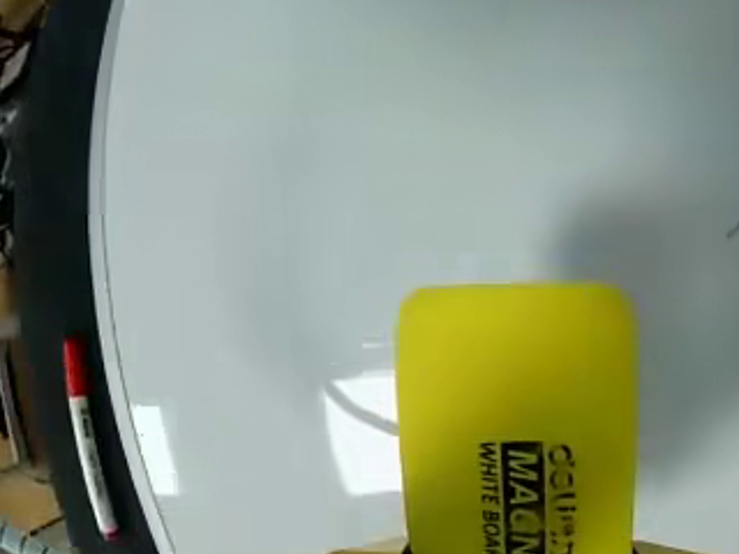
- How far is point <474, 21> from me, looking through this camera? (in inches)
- Roughly 7.5 inches
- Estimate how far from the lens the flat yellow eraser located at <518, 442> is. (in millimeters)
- Roughly 81 millimeters
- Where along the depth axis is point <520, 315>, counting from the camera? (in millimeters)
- Roughly 85 millimeters
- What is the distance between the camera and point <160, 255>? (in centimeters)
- Roughly 25.7 centimeters
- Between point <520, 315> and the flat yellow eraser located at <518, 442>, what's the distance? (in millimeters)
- Roughly 23 millimeters
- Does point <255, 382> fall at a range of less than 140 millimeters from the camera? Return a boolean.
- False
